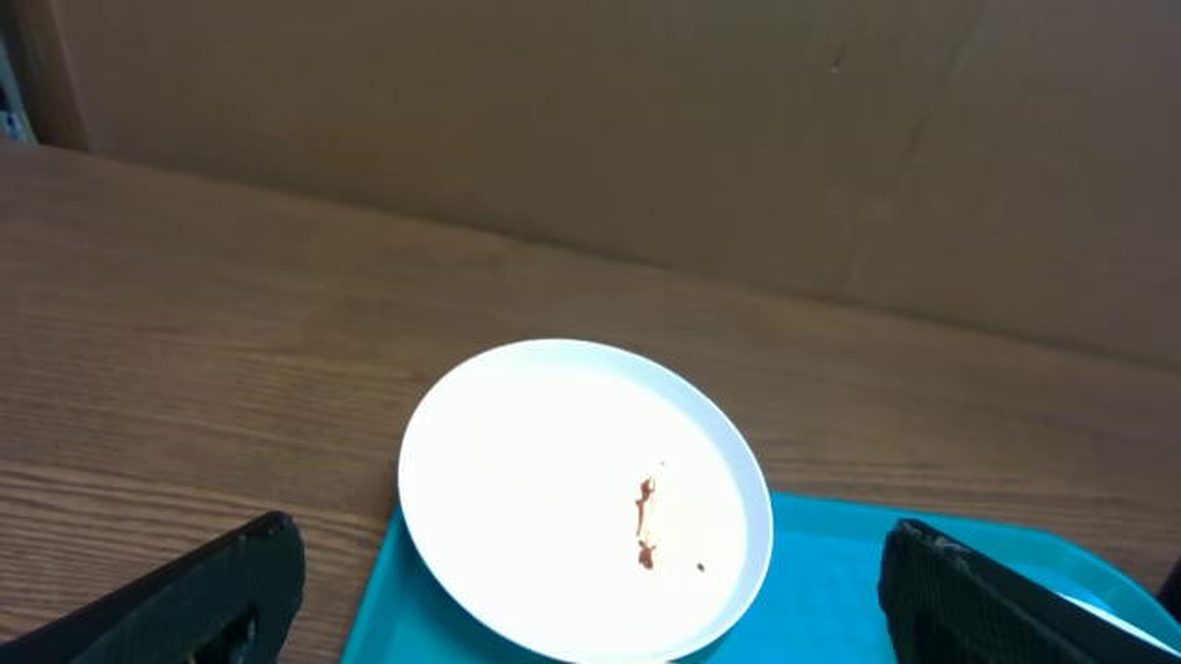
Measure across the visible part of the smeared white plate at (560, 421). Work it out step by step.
True size ≈ 18.1 cm
Edges: (401, 500), (768, 500)
Size in the image = 768 - 401 = 367 px
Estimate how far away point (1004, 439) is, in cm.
47.4
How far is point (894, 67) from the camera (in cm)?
51.3
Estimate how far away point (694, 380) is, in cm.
45.3
